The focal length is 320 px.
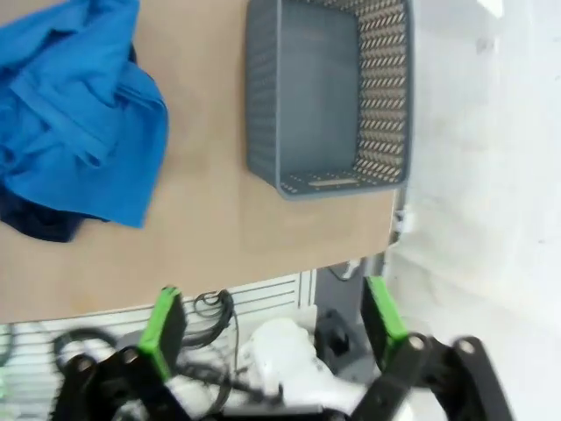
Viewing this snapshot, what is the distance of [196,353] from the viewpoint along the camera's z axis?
0.687 metres

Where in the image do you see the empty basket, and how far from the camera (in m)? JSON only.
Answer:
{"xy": [329, 92], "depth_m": 0.487}

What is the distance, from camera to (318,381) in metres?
0.577

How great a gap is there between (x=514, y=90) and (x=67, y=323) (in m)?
1.802

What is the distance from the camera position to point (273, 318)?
29.42 inches

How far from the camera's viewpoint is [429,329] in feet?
5.301

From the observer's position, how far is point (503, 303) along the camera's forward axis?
1238 millimetres

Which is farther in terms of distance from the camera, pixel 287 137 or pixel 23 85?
pixel 287 137

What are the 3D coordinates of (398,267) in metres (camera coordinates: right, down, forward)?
(0.716, 0.290, 1.816)

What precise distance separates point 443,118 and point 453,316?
107.4cm

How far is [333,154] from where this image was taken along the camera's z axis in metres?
0.524

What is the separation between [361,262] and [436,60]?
130.2 centimetres

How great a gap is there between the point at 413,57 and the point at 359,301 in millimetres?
1877

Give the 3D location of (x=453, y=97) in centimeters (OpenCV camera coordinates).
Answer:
(91.3, -63.6, 141.1)

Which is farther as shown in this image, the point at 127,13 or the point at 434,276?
the point at 434,276

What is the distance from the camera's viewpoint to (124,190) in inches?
15.14

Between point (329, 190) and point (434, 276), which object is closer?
point (329, 190)

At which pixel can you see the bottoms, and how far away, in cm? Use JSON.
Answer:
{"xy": [35, 220], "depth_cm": 34.0}

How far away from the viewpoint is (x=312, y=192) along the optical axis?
38.6cm
